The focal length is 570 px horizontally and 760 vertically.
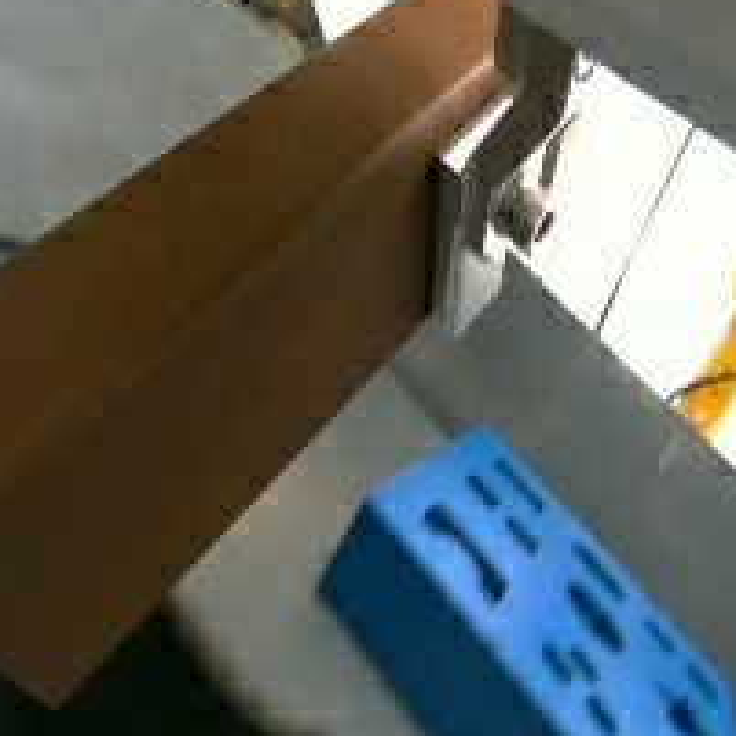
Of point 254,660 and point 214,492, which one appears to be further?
point 254,660

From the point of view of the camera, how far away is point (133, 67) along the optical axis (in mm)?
412

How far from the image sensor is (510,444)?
53.9 centimetres

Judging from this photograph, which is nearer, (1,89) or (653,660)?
(1,89)

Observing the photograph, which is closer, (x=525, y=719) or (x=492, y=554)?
(x=525, y=719)

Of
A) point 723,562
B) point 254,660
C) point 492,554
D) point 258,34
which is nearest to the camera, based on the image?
point 254,660

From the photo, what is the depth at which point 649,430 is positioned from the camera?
496mm

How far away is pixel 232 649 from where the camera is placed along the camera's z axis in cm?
23.8

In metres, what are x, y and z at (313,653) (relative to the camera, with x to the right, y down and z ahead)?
(-0.025, 0.098, 0.264)

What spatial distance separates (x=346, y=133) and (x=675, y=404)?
521 millimetres

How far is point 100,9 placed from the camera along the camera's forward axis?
1.290 feet

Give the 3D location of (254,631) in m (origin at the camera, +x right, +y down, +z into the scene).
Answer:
(-0.050, 0.087, 0.252)

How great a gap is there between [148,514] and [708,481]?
1.638ft

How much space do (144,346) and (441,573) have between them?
20.9 cm

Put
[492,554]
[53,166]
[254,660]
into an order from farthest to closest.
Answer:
[53,166] → [492,554] → [254,660]

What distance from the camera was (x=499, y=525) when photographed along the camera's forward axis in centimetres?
35.3

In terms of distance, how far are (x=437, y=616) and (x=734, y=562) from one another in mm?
332

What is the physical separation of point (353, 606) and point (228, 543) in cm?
6.6

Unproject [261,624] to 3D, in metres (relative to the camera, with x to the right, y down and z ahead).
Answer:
(-0.047, 0.086, 0.257)

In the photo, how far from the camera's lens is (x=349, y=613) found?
287mm

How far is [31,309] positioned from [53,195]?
0.993 feet

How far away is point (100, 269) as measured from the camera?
0.310ft

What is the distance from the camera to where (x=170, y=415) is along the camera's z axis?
94 millimetres
